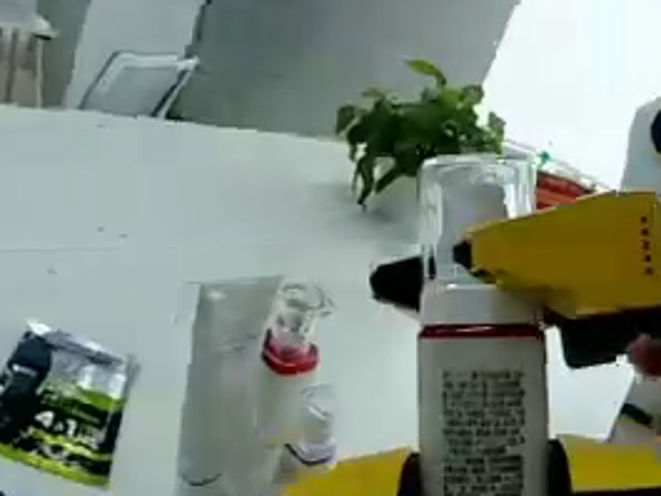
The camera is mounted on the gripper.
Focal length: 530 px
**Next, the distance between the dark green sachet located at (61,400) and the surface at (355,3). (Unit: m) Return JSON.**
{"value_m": 3.06}

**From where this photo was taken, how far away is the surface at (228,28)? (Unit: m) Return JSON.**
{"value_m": 3.64}

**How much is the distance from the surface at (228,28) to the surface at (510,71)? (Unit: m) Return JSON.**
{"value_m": 2.18}

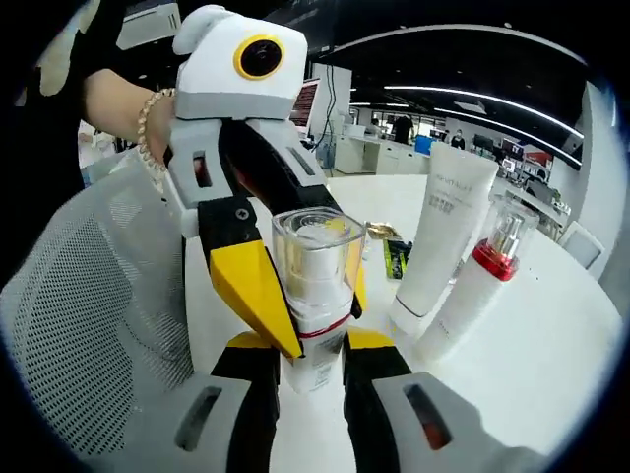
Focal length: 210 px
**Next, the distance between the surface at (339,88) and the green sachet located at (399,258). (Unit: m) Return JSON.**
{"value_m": 5.16}

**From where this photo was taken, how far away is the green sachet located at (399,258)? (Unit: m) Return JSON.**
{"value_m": 0.32}

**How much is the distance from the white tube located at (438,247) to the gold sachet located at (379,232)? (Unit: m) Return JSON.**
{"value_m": 0.25}

